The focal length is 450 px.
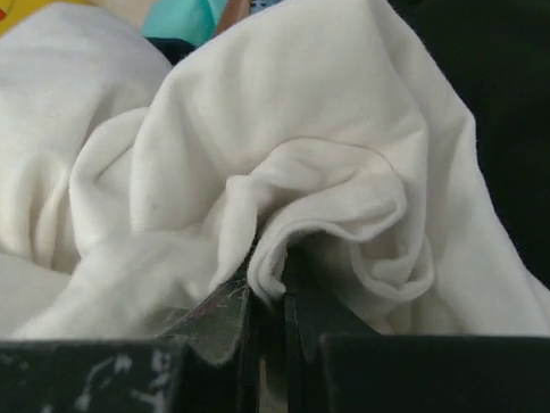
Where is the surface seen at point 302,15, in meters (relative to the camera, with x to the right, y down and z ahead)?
(0.006, -0.042, 0.097)

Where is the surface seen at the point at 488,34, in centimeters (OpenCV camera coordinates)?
(7.5, -6.0, 15.2)

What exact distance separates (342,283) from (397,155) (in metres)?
0.03

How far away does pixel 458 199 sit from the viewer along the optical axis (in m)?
0.11

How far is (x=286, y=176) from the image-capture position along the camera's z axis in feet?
0.33

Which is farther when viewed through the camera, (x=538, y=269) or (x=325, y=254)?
(x=538, y=269)

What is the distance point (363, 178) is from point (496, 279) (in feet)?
0.14

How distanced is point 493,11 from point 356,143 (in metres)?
0.10

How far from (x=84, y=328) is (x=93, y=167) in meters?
0.04

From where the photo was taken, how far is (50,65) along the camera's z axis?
0.451 feet

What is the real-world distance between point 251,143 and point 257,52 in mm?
21

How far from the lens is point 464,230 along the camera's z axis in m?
0.11

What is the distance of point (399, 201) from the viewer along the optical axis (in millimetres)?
99

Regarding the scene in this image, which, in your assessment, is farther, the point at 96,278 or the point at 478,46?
the point at 478,46

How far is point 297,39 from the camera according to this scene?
0.323ft

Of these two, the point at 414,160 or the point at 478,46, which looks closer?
the point at 414,160

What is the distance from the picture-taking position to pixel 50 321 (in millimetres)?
102

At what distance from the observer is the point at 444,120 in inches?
4.19

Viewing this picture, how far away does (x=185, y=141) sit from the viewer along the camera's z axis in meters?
0.10

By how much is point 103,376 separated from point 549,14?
0.19 m

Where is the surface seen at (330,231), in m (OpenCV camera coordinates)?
(0.012, 0.005, 0.098)
